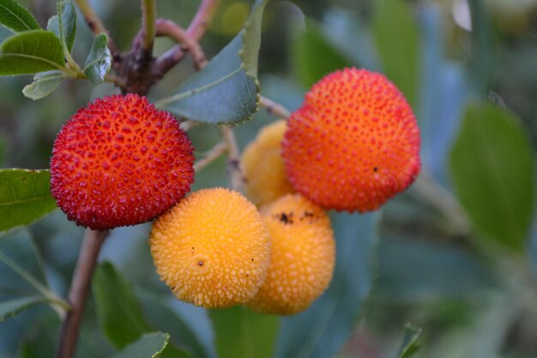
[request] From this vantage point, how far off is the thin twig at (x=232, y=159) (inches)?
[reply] The camera is separated from the thin twig at (x=232, y=159) by 6.3 inches.
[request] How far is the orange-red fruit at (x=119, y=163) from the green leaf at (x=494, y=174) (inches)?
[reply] From the orange-red fruit at (x=119, y=163) to the green leaf at (x=494, y=174) it is 4.2 inches.
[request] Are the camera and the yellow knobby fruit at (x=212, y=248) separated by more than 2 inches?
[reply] yes
